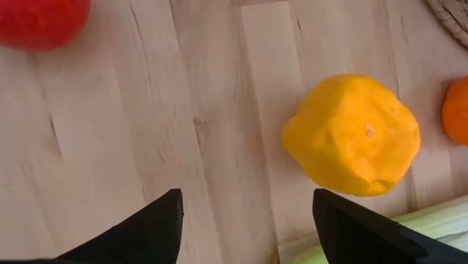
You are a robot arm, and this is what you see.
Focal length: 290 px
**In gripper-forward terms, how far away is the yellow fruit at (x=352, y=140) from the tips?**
6 cm

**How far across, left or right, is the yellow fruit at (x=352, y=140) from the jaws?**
6 cm right

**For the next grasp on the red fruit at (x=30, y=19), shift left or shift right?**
left

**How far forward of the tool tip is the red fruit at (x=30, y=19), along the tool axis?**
6 cm

